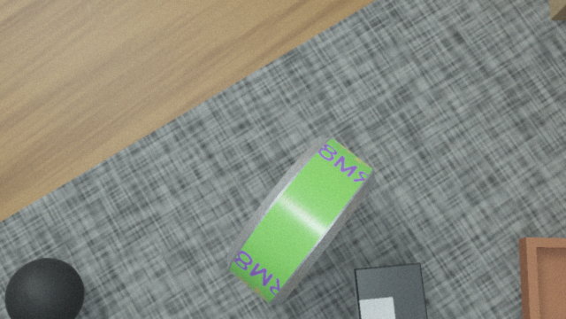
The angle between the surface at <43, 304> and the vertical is 68 deg.
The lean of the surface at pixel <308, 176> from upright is 73 deg.
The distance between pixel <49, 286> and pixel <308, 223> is 14.1 centimetres.
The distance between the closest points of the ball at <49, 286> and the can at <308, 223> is 8.2 centimetres.
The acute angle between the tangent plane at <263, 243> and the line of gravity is 58 deg.
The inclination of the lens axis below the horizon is 79 deg.
